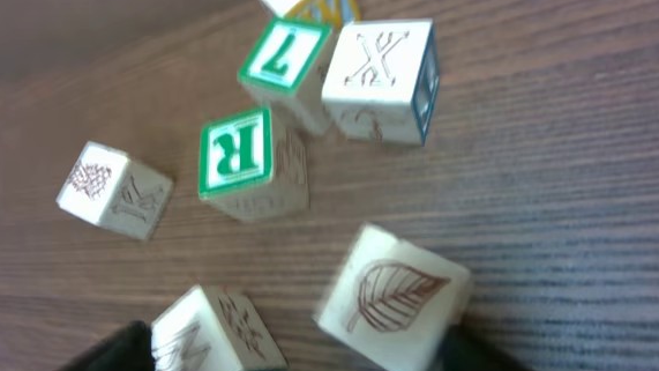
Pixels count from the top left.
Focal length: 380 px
Question: sideways + vertical offset from gripper axis to the white cube at pixel (114, 193)
Use millimetres.
Answer: Left: 78 mm, up: 13 mm.

Question: sideways + vertical offset from gripper axis to the green-edged white block at pixel (253, 184)
Use millimetres.
Answer: Left: 18 mm, up: 26 mm.

Question: What is the Euclidean distance from the gripper fingertips to the cream cube at pixel (394, 303) (millimetres)?
Answer: Roughly 24 mm.

Question: Robot, how far forward along the gripper's axis is the green-edged white block at pixel (253, 184) from your fingertips (millimetres)?
Answer: Roughly 42 mm.

